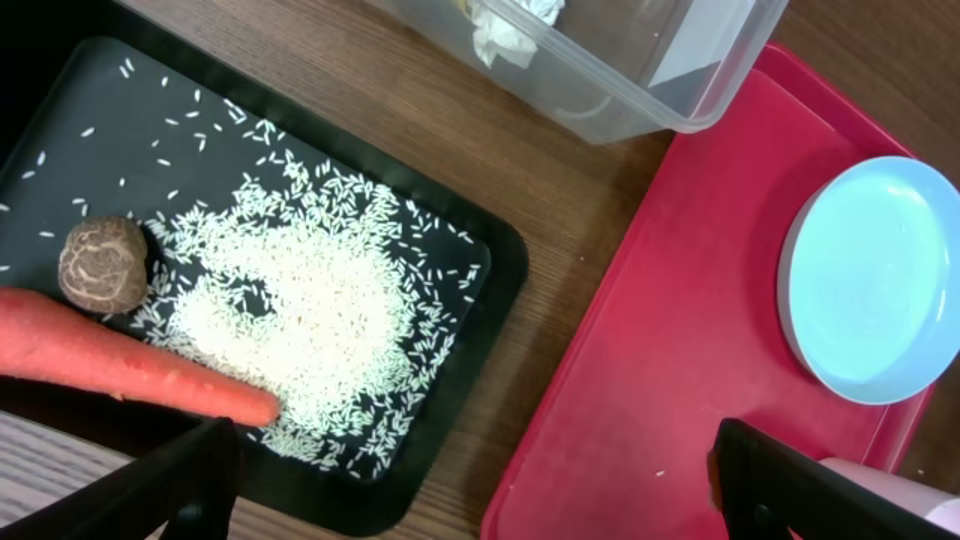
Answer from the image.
Based on this wrist cam shot, is the carrot left of where the TCP is now?
Answer: Yes.
Out of the black tray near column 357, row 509 and the light blue plate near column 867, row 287, which is closer to the end effector? Reply in plain English.
Answer: The black tray, it's closer.
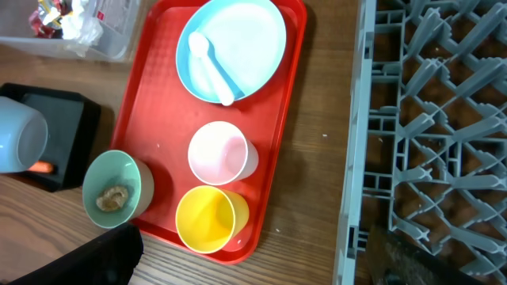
Based on this wrist cam shot, is the light blue plate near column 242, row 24 left of where the TCP is now?
Answer: Yes.
Out of the yellow cup and the white spoon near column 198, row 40, which is closer to the end effector? Reply in plain English.
Answer: The yellow cup, it's closer.
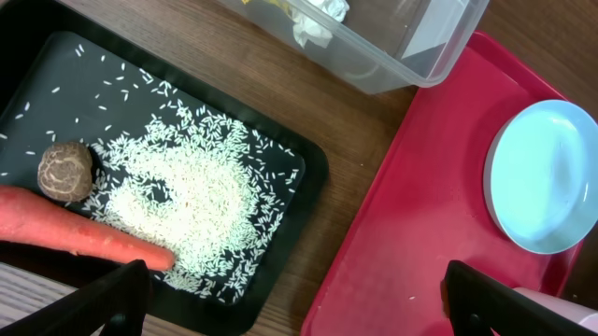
Based on this wrist cam shot, is the black tray near column 202, row 315 left of where the TCP is now?
Answer: Yes.
Out of the light blue plate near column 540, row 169 and the carrot, which is closer to the end effector? Reply in plain English.
Answer: The carrot, it's closer.
